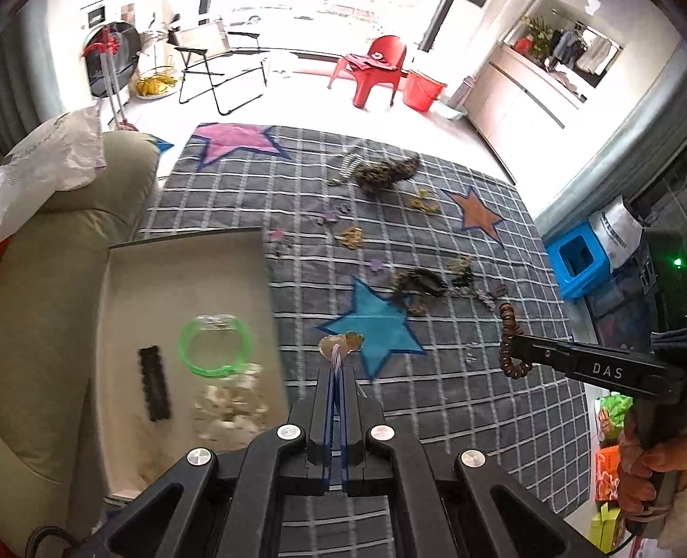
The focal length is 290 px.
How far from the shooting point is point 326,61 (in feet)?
6.01

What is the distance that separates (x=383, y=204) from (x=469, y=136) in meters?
2.12

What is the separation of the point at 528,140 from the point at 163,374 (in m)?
2.22

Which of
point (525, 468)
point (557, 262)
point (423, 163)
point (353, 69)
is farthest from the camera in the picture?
point (353, 69)

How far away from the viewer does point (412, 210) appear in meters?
0.47

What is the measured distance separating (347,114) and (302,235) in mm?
1620

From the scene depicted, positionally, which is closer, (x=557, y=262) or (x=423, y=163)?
(x=423, y=163)

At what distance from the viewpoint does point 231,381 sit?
24.7 centimetres

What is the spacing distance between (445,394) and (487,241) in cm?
30.6

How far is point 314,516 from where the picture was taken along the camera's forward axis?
0.730 feet

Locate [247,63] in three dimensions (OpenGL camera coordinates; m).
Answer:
(-0.572, 1.343, -1.346)

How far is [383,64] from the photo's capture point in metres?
1.59

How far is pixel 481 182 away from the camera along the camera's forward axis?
595mm

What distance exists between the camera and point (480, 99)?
189.6 cm

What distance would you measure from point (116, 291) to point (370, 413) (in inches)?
13.59

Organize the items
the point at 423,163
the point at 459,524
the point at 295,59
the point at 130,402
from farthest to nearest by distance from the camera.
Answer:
the point at 295,59 → the point at 423,163 → the point at 130,402 → the point at 459,524

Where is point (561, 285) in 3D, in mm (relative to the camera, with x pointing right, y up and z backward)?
(1178, -8, -1239)

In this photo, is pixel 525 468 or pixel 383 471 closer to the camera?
pixel 383 471

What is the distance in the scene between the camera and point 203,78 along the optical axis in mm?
1565

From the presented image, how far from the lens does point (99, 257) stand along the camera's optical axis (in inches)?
15.68

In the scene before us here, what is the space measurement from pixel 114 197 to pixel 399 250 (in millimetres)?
557

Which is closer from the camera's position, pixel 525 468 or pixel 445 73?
pixel 525 468

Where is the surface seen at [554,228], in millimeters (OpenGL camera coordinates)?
(1148, 299, -1252)
